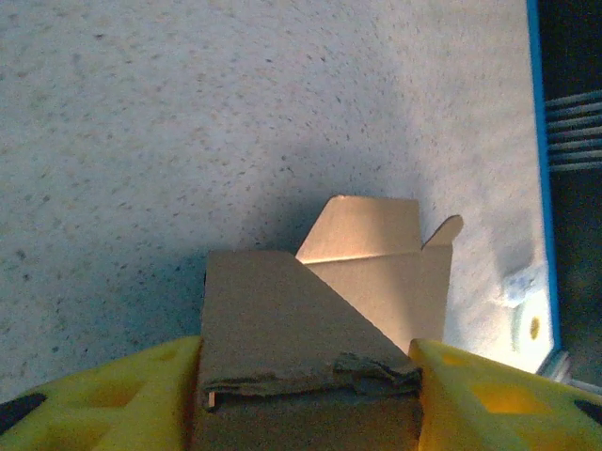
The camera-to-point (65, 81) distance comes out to one hundred eighty-six millimetres.
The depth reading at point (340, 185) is three hundred ten millimetres.
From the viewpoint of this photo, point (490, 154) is four hundred eighty-one millimetres away.
